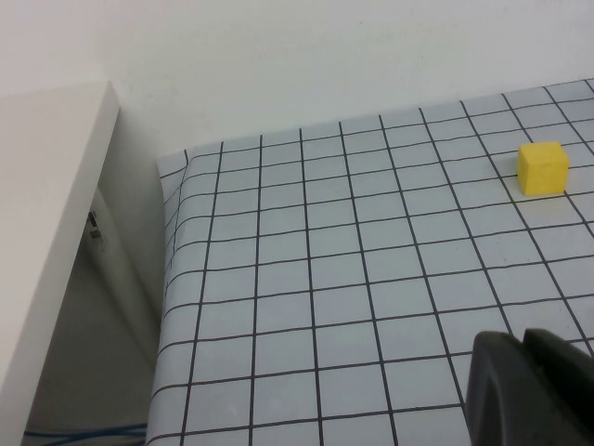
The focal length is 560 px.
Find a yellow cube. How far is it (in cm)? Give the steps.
Location: (543, 162)
Edges: (542, 142), (542, 193)
Span in the image = 193 − 142 = 51 px
Real span ≈ 5.2 cm
Distance from the camera = focal length × real span ÷ span in the image = 560 × 5.2 ÷ 51 = 57.1 cm
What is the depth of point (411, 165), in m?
0.651
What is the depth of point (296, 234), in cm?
59.1
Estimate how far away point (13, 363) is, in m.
0.396
